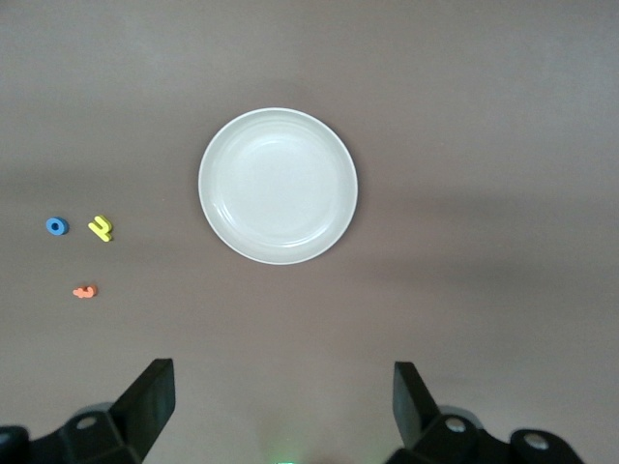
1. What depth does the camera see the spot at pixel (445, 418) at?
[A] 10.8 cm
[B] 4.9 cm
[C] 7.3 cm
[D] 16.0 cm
[A]
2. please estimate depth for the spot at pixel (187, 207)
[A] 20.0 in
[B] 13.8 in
[A]
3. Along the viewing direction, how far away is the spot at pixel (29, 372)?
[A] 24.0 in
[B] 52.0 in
[A]
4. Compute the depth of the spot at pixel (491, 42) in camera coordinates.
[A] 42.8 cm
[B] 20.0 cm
[A]
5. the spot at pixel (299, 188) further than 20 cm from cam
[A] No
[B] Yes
[B]
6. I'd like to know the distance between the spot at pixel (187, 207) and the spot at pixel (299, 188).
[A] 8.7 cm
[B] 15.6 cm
[B]
